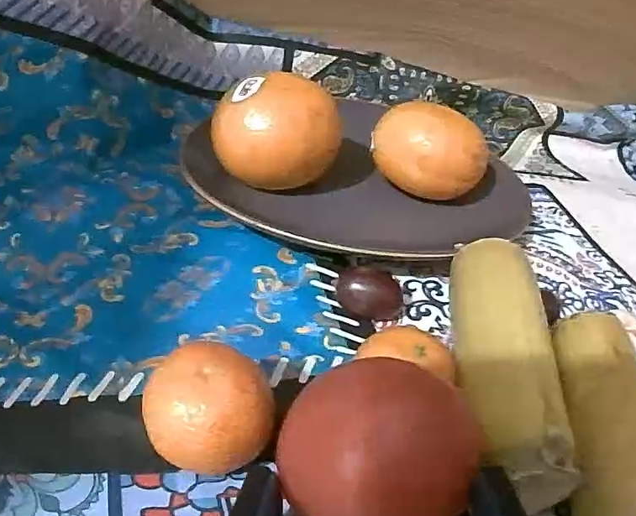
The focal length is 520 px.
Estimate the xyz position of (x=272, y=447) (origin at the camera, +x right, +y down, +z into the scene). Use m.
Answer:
(-0.014, 0.054, 0.140)

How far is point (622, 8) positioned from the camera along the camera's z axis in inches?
15.25

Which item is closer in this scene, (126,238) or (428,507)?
(428,507)

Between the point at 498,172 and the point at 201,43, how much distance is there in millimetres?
220

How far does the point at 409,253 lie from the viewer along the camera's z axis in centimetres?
20.7

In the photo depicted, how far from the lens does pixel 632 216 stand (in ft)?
1.08

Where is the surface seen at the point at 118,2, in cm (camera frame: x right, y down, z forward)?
(-11.7, -15.1, 25.8)

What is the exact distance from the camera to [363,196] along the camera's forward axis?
277 mm

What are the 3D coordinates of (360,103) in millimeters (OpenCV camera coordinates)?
(28, -111, 359)

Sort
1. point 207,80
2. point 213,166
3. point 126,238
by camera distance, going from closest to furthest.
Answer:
point 126,238 → point 213,166 → point 207,80

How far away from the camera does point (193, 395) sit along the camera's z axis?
0.12 m

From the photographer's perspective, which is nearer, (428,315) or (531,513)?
(531,513)

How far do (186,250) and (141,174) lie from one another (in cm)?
7.2

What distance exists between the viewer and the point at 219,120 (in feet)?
0.81

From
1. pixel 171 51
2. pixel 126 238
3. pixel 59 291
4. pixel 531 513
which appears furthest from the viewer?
pixel 171 51

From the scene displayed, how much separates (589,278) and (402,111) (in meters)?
0.13

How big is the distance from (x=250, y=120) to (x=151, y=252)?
76mm

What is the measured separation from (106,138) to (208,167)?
7.9 centimetres

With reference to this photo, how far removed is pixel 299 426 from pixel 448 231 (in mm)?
165

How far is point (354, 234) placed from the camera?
0.780 ft

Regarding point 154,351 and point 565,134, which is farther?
point 565,134

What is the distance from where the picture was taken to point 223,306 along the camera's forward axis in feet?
0.65

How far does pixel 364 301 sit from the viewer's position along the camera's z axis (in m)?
0.20
